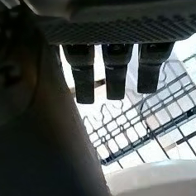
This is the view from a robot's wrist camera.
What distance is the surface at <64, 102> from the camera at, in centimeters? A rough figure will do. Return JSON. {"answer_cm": 7}
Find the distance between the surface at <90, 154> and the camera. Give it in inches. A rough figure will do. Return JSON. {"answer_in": 3}
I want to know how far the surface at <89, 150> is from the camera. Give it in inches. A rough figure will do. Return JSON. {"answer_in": 3}
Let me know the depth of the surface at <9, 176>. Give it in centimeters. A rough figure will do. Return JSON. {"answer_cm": 6}
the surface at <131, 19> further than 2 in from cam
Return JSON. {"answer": true}
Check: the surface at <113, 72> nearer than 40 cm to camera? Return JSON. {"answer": true}
